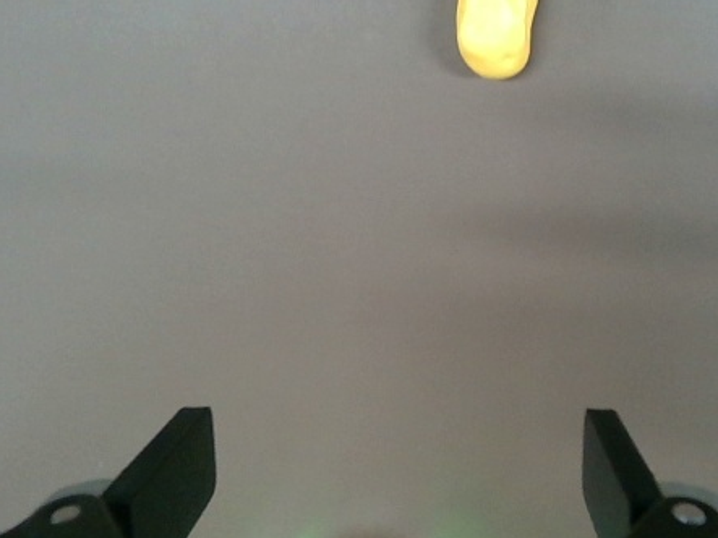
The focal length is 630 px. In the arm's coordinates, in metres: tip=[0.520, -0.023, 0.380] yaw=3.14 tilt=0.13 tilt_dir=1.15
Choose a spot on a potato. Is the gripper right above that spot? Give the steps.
Potato: pixel (495, 13)
Going straight down, the gripper lands at: (451, 192)
Gap right in the image ~ 0.035 m
Gap up in the image ~ 0.139 m
Image right, in the arm's axes = (cos(yaw), sin(yaw)) = (cos(3.14), sin(3.14)) = (-1.000, 0.002)
Image up, in the arm's axes = (-sin(yaw), cos(yaw)) = (-0.002, -1.000)
Move = gap right * image right + gap up * image up = 0.035 * (-1.000, 0.002) + 0.139 * (-0.002, -1.000) = (-0.035, -0.139) m
Target = tip + move = (0.520, -0.023) + (-0.035, -0.139) = (0.485, -0.162) m
Distance to move = sqrt((-0.035)**2 + (-0.139)**2) = 0.143 m
Lined up (within 0.02 m)? 0.143 >= 0.02, so no
